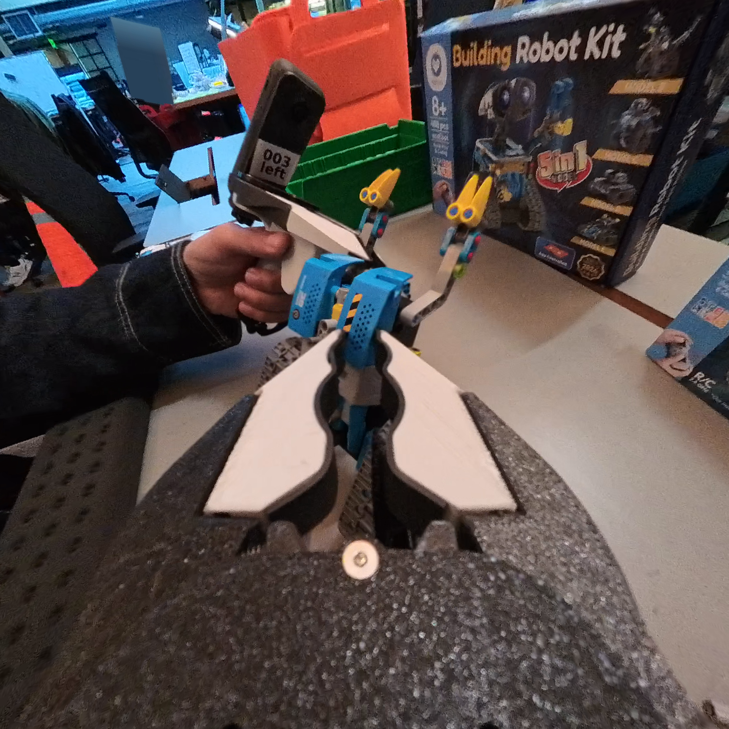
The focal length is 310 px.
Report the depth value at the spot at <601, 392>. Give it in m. It's about 0.259 m away.
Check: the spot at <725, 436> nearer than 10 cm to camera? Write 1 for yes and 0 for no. 0
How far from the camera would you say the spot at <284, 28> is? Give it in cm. Looks like 51.6 cm.
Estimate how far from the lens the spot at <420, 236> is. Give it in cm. Looks like 50.0 cm.
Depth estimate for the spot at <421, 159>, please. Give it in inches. 20.2 in.
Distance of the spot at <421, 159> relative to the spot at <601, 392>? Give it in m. Roughly 0.459 m.
